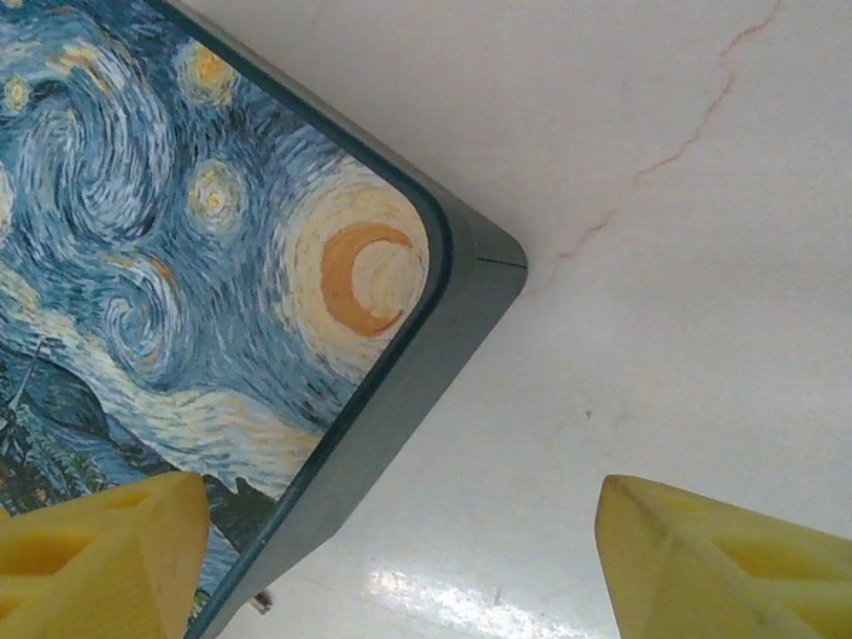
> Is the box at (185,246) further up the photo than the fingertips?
yes
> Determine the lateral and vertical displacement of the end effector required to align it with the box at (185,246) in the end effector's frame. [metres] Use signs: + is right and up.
-0.045, 0.032
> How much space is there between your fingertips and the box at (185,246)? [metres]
0.066
